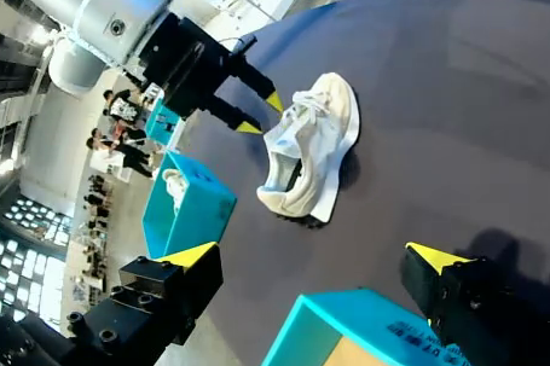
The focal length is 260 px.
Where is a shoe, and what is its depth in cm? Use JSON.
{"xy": [317, 132], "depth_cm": 39.9}
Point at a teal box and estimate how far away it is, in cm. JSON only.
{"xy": [172, 232], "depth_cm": 52.5}
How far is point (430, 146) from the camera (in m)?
0.351
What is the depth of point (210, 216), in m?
0.590
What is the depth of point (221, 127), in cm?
86.6
